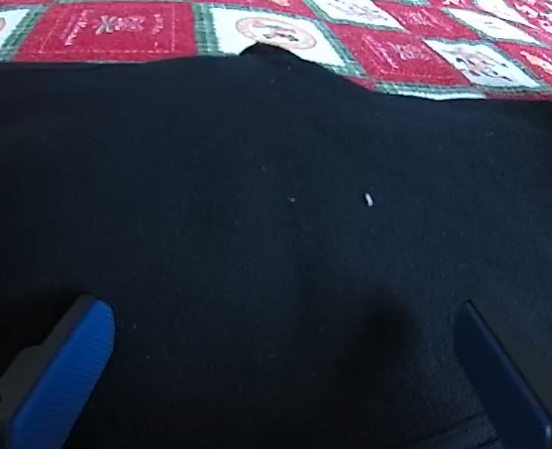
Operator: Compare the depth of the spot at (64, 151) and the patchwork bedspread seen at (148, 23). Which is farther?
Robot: That would be the patchwork bedspread seen at (148, 23).
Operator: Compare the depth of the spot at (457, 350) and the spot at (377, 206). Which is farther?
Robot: That would be the spot at (377, 206).
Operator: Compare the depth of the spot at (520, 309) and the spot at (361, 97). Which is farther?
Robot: That would be the spot at (361, 97).
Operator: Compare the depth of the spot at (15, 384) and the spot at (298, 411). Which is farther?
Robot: That would be the spot at (298, 411).
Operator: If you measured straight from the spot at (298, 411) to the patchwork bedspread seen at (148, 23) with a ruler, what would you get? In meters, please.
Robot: Somewhere around 0.223 metres.
